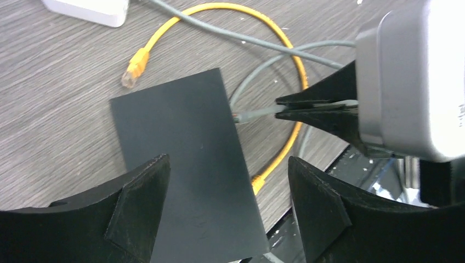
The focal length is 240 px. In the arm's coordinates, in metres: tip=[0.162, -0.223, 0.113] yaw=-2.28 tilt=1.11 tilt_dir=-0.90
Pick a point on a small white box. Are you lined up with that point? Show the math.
Small white box: pixel (103, 12)
Spot straight below the gripper: (206, 166)
Error right in the image ≈ -0.093 m
Error up in the image ≈ 0.133 m
Image right, in the arm's axes = (cos(yaw), sin(yaw)) = (cos(-2.28), sin(-2.28)) = (-0.651, -0.759)
Image up, in the arm's axes = (-sin(yaw), cos(yaw)) = (0.759, -0.651)
Move = error right × image right + error up × image up = -0.093 × (-0.651, -0.759) + 0.133 × (0.759, -0.651) = (0.161, -0.016) m
New position = tip + move = (0.162, -0.223) + (0.161, -0.016) = (0.323, -0.239) m
Distance to move = √(0.161² + (-0.016)²) = 0.162 m
Lined up (within 0.02 m)? 0.162 ≥ 0.02, so no
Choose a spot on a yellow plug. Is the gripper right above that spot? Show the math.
Yellow plug: pixel (137, 62)
Spot straight below the gripper: (206, 166)
Error right in the image ≈ -0.062 m
Error up in the image ≈ 0.093 m
Image right, in the arm's axes = (cos(yaw), sin(yaw)) = (cos(-2.28), sin(-2.28)) = (-0.651, -0.759)
Image up, in the arm's axes = (-sin(yaw), cos(yaw)) = (0.759, -0.651)
Move = error right × image right + error up × image up = -0.062 × (-0.651, -0.759) + 0.093 × (0.759, -0.651) = (0.111, -0.013) m
New position = tip + move = (0.162, -0.223) + (0.111, -0.013) = (0.273, -0.236) m
Distance to move = √(0.111² + (-0.013)²) = 0.112 m
Lined up (within 0.02 m)? 0.112 ≥ 0.02, so no
